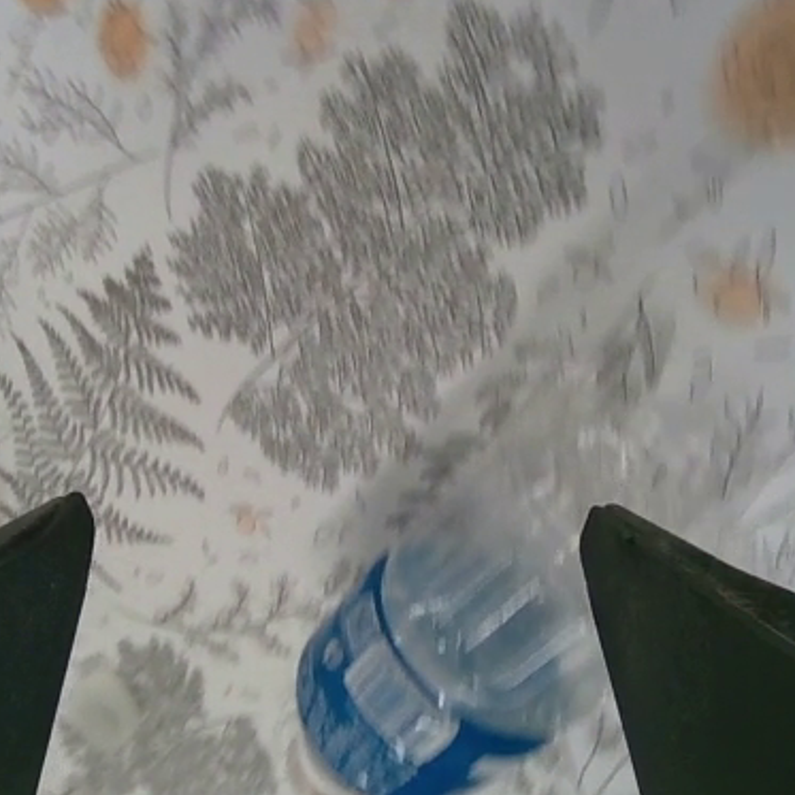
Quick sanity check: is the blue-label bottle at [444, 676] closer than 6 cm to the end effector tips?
no

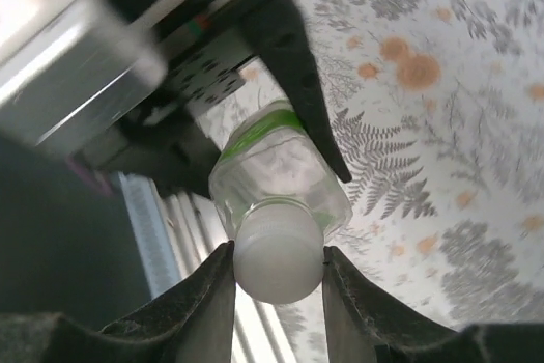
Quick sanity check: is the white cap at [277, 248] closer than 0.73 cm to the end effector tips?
no

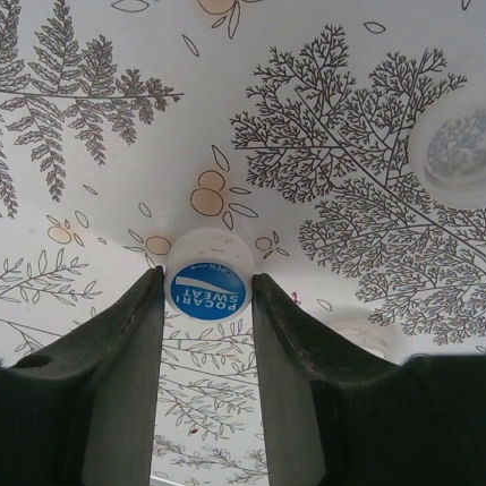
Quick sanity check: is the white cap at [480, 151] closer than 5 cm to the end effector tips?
no

